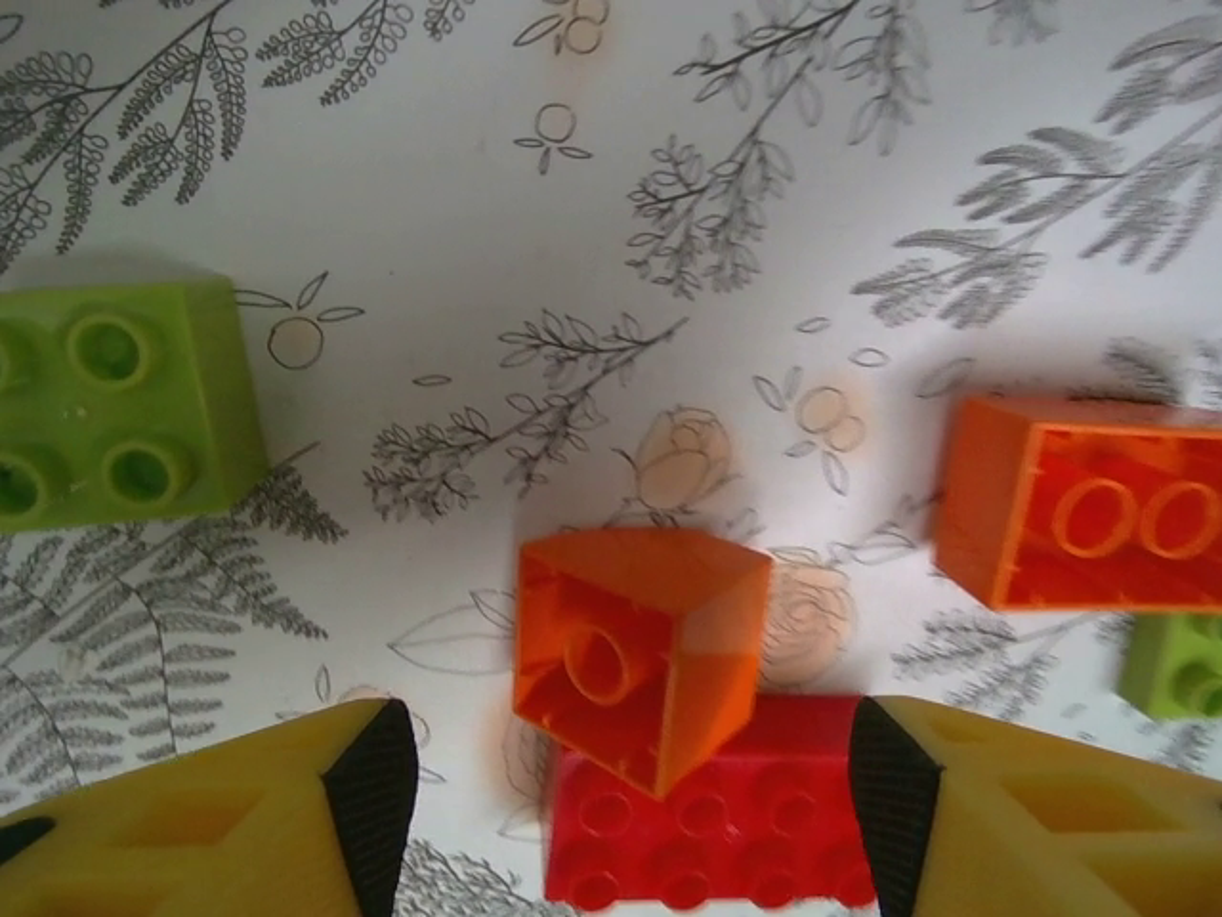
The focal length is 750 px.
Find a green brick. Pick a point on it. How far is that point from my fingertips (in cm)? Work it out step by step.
Where the fingertips would meet: pixel (631, 732), depth ≈ 9.4 cm
Green brick: pixel (128, 415), depth ≈ 9.6 cm
Ahead = object depth − fingertip depth = 9.6 − 9.4 = 0.2 cm
Right of the fingertips ≈ -6.6 cm
Down from the fingertips ≈ -4.0 cm
Straight-line distance = √(ahead² + right² + down²) = √(0.2² + (-6.6)² + (-4.0)²) = 7.7 cm
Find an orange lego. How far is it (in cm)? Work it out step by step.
Position in the image: (638, 619)
Opposite edges: (635, 785), (646, 529)
Size in the image = √((646 − 635)² + (785 − 529)²) = 256 px
Actual size ≈ 4.0 cm
Distance from the camera = focal length × actual size ÷ size in the image = 750 × 4.0 ÷ 256 = 11.7 cm
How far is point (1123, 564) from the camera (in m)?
0.12
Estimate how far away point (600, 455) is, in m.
0.13
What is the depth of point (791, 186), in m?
0.12
